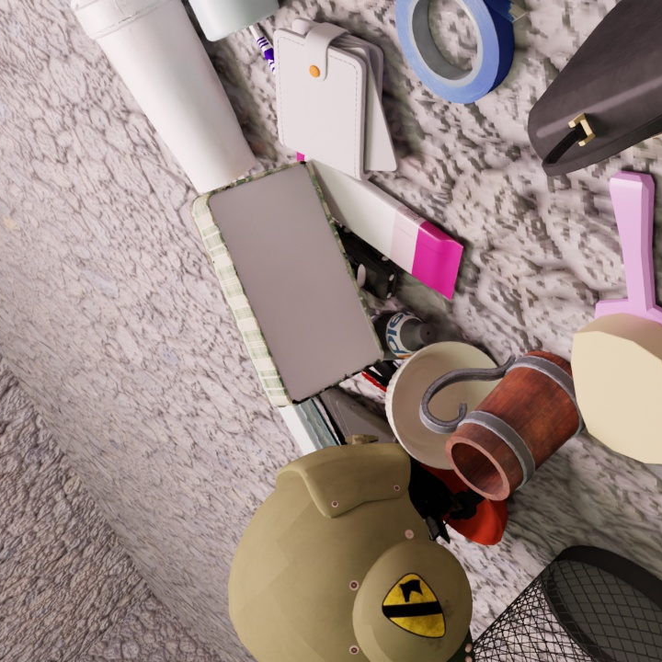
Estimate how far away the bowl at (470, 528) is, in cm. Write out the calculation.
Edges: (421, 466), (508, 517)
Physical size ≈ 11.0 cm
Apparent size = √((508 − 421)² + (517 − 466)²) = 101 px
Focal length ≈ 840 px
Depth = focal length × physical size ÷ apparent size = 840 × 11.0 ÷ 101 = 91.5 cm
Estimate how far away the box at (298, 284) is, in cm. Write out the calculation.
Edges: (247, 178), (333, 386)
Physical size ≈ 20.5 cm
Apparent size = √((333 − 247)² + (386 − 178)²) = 225 px
Depth = focal length × physical size ÷ apparent size = 840 × 20.5 ÷ 225 = 76.5 cm
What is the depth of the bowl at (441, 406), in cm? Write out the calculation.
Edges: (473, 345), (413, 458)
Physical size ≈ 11.9 cm
Apparent size = √((473 − 413)² + (458 − 345)²) = 128 px
Depth = focal length × physical size ÷ apparent size = 840 × 11.9 ÷ 128 = 78.1 cm
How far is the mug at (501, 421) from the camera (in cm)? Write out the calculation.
Edges: (446, 453), (570, 369)
Physical size ≈ 12.7 cm
Apparent size = √((570 − 446)² + (453 − 369)²) = 150 px
Depth = focal length × physical size ÷ apparent size = 840 × 12.7 ÷ 150 = 71.1 cm
